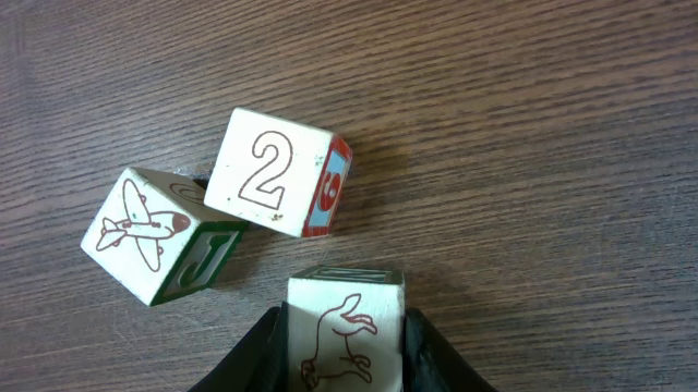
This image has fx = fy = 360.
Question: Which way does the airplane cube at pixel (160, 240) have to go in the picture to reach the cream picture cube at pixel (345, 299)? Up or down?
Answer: Down

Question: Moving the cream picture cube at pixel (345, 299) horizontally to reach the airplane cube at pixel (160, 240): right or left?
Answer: Left

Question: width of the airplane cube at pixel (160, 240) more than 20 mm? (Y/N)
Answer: Y

